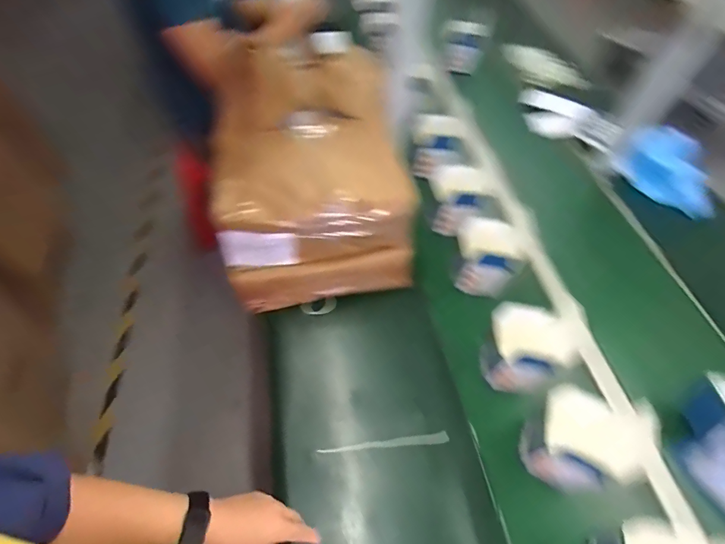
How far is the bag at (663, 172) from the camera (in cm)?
89.4
